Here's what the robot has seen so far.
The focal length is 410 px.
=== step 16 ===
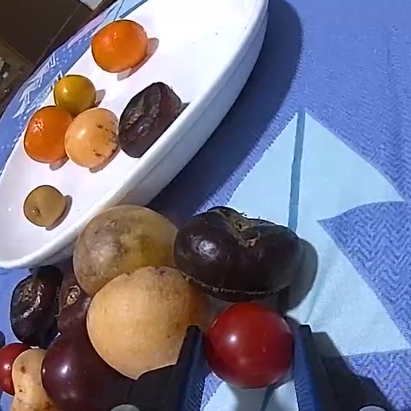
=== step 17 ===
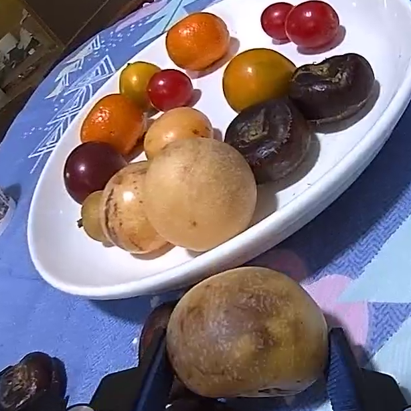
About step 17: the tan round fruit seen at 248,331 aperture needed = 44 mm
